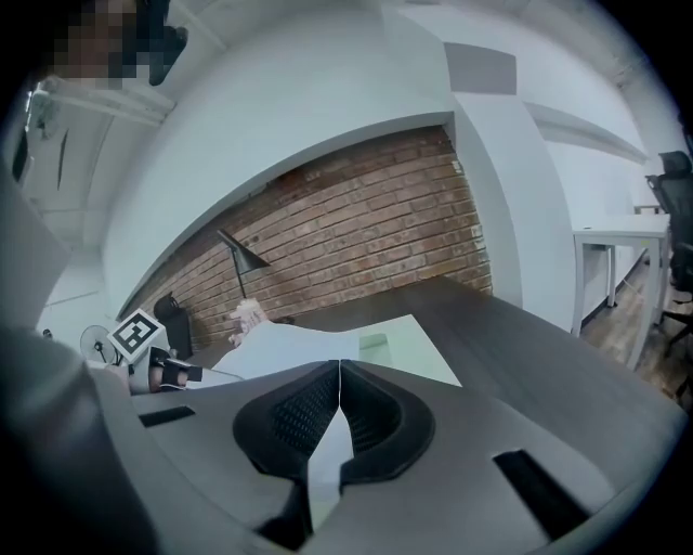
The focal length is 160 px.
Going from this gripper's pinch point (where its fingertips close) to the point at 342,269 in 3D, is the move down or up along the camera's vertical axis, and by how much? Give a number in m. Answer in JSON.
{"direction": "up", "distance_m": 0.093}

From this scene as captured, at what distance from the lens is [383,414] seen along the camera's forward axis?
0.205 feet

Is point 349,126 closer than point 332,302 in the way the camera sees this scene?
Yes

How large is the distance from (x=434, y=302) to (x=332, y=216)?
0.542 meters

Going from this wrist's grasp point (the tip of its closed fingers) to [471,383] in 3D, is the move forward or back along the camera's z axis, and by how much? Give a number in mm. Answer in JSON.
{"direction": "forward", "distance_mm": 59}

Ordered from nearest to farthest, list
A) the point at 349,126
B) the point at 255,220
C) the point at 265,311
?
1. the point at 349,126
2. the point at 255,220
3. the point at 265,311

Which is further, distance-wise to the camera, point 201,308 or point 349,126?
point 201,308

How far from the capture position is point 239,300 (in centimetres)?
86.9

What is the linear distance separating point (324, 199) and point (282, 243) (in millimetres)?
291

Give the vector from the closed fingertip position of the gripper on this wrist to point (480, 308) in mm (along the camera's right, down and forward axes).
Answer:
(326, 18, 212)

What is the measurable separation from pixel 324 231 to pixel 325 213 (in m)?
0.084

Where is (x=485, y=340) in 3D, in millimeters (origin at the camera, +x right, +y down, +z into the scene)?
(245, 109, 223)

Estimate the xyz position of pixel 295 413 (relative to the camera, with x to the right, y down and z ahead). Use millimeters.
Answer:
(-23, 63, 62)

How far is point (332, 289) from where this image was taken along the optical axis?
76.3cm

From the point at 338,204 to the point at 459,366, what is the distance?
2.323 ft

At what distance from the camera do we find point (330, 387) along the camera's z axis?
93mm

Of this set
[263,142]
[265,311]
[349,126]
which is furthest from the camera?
[265,311]

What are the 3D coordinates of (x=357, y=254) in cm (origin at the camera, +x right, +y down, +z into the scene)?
(5.8, -10.7, 71.8)

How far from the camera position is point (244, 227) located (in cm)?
78.7

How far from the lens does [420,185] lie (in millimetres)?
622

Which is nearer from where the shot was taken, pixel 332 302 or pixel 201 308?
pixel 332 302

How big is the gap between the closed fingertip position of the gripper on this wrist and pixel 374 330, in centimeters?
21.1

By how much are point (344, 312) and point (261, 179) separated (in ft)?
2.294

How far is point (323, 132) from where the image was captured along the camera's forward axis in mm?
523

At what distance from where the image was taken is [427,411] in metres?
0.048

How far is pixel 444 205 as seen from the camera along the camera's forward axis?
61.7 centimetres

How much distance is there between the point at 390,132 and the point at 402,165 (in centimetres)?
15.4
